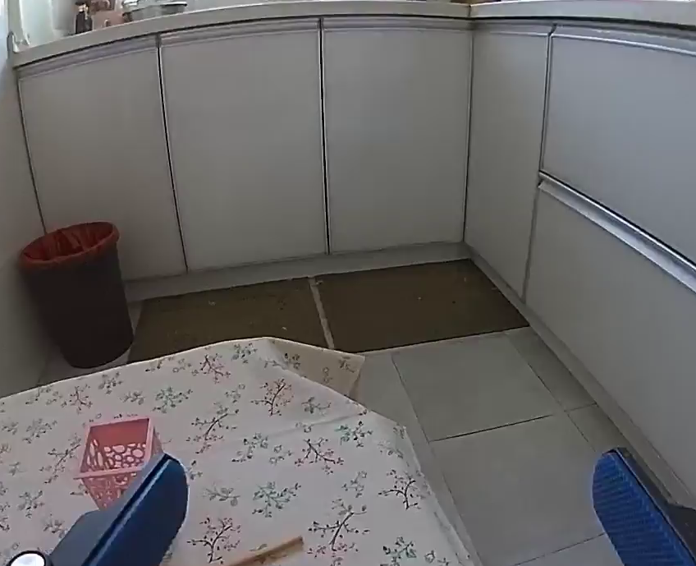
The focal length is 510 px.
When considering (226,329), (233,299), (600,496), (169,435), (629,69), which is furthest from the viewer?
(233,299)

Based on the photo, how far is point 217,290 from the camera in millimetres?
1437

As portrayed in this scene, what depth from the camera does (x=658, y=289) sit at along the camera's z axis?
2.231 feet

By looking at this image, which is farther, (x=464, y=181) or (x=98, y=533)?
(x=464, y=181)

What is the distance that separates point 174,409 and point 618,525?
601 millimetres

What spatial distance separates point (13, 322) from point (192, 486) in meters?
0.811

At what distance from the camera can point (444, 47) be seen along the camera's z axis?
1209 millimetres

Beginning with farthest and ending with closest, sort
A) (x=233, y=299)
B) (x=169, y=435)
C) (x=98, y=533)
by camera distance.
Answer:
(x=233, y=299) → (x=169, y=435) → (x=98, y=533)

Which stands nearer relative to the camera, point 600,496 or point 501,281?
point 600,496

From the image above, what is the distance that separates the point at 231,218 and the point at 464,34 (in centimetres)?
79.0

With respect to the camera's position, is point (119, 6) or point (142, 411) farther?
point (119, 6)

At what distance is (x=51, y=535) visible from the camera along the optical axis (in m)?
0.428

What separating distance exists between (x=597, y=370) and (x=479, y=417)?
25.1cm

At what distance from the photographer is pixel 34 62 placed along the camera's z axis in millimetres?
1022

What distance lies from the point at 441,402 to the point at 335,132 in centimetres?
72.7

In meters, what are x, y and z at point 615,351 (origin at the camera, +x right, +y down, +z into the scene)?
(0.478, 0.117, 0.810)

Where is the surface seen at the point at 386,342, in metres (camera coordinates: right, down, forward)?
(0.090, 0.139, 1.189)

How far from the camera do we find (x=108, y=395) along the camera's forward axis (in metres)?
0.630

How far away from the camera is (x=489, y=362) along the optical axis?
3.619 ft

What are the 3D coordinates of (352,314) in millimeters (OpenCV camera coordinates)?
(11, 80, 1305)

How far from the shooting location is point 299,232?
1392 mm

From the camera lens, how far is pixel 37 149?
3.698 ft

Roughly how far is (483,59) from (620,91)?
1.802 feet
